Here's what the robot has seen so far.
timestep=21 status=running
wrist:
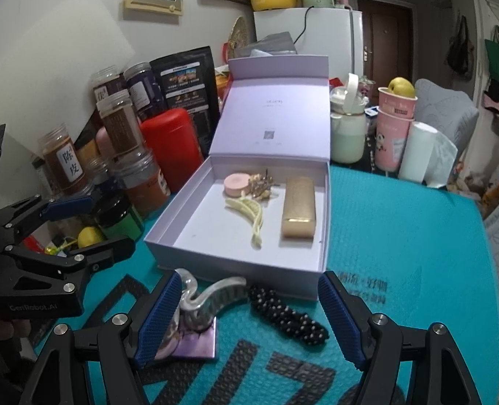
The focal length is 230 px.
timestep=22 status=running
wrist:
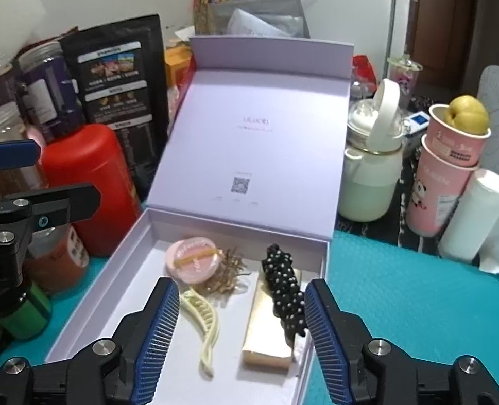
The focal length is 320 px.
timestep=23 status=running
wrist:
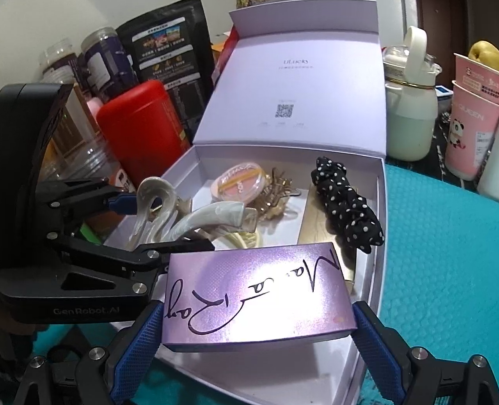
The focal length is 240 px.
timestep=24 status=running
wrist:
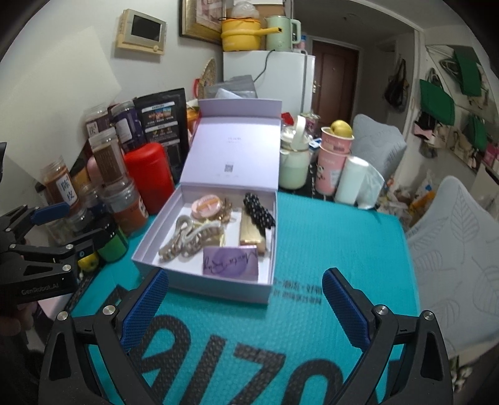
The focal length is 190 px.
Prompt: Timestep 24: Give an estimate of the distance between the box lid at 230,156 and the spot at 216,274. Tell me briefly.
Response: About 26.8 cm, straight-line.

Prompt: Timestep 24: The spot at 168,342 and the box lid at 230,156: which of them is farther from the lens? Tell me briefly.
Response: The box lid at 230,156, it's more distant.

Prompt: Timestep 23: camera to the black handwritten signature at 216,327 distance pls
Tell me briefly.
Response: Close to 9.1 cm.

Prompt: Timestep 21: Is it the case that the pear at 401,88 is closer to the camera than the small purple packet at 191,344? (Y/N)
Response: N

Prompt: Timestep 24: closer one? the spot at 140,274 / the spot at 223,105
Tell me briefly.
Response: the spot at 140,274

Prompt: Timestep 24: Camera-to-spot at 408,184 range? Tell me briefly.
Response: Depth: 152.6 cm.

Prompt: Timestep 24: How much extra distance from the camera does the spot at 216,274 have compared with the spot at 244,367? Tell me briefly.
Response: The spot at 216,274 sits 9.6 cm further back.

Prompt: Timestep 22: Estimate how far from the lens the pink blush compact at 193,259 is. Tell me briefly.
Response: Its depth is about 33.2 cm.

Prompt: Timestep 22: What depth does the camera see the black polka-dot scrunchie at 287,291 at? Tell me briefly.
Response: 27.3 cm.

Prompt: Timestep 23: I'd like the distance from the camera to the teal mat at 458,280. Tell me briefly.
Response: The teal mat at 458,280 sits about 14.4 cm away.

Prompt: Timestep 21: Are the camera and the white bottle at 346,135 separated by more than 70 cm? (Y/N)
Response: N

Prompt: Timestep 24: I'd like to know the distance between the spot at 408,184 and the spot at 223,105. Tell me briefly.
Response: Looks like 213.5 cm.

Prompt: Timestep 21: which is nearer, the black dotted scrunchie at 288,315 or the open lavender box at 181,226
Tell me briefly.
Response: the black dotted scrunchie

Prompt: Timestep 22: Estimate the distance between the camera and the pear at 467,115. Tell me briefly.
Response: Roughly 28.7 cm from the viewpoint.

